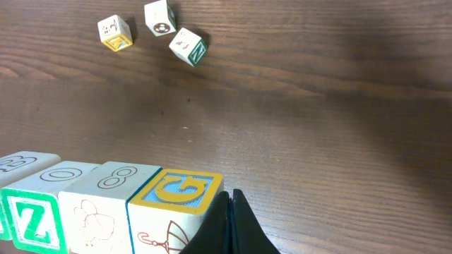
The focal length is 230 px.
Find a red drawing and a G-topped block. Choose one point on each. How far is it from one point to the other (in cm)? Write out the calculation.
Red drawing: pixel (174, 230), depth ~ 7.9 cm
G-topped block: pixel (168, 207), depth ~ 8.0 cm
Difference across the image ~ 0.8 cm
Depth difference = 8.0 - 7.9 = 0.1 cm
Total distance = sqrt(difference across the image**2 + depth difference**2) = sqrt(0.8**2 + 0.1**2) = 0.8 cm
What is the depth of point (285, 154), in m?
0.26
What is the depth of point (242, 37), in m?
0.29
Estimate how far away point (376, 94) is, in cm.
24.9
